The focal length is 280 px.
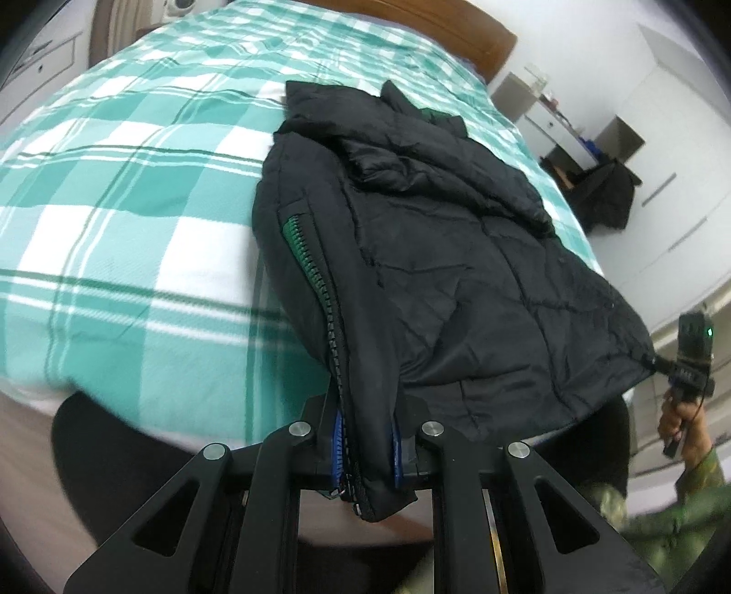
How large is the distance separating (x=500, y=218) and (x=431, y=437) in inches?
12.93

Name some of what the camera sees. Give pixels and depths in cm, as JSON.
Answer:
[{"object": "black jacket", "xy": [439, 238], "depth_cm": 24.8}, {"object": "checked bed", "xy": [137, 183], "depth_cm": 19.5}]

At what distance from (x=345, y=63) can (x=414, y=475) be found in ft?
3.126

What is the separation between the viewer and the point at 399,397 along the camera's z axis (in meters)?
0.092

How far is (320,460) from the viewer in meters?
0.067

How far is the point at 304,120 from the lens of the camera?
274 millimetres

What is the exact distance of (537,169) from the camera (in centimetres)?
78.0

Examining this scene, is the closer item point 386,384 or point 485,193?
point 386,384

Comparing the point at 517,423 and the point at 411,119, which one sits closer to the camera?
the point at 517,423

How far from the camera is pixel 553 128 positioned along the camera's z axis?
132.6 cm

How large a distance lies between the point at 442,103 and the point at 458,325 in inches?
34.62

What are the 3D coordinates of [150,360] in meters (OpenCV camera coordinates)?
(-0.143, 0.039, 0.149)

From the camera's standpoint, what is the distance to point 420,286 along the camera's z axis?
0.217m

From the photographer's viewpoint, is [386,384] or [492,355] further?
[492,355]

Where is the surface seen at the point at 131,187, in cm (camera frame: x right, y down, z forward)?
(-22.6, -11.3, 19.0)

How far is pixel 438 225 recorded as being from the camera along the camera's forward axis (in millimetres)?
257

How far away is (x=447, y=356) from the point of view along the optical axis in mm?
182

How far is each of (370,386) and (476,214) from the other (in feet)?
0.920
